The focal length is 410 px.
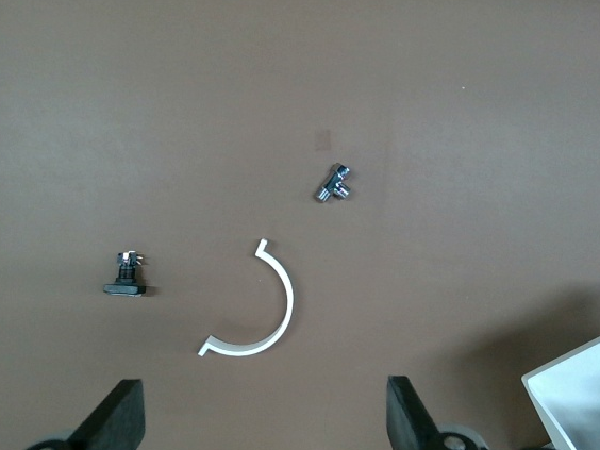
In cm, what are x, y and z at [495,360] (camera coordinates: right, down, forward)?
(29.0, 20.1, 61.0)

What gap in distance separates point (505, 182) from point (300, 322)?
0.36m

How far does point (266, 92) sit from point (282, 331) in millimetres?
341

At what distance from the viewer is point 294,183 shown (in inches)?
23.27

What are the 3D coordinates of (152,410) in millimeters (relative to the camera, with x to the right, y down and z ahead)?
(-222, 279, 610)

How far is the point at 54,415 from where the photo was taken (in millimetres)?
609

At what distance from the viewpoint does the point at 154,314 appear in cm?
60.1

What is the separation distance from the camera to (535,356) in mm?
610

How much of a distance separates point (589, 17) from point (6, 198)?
34.11 inches

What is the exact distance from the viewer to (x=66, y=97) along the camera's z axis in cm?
58.1

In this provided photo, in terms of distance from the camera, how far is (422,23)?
0.58 m

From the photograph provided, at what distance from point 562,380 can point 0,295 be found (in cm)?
75.3

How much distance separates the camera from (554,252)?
0.60 metres

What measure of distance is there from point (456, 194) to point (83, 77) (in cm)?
55.8

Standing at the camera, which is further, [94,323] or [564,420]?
[94,323]

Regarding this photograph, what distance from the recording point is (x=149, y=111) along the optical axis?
22.97 inches

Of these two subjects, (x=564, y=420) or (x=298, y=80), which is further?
(x=298, y=80)

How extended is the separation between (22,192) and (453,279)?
2.099ft

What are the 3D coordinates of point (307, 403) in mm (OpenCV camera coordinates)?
(12, 268, 611)

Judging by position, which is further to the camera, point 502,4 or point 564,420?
point 502,4

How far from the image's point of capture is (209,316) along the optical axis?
0.60m
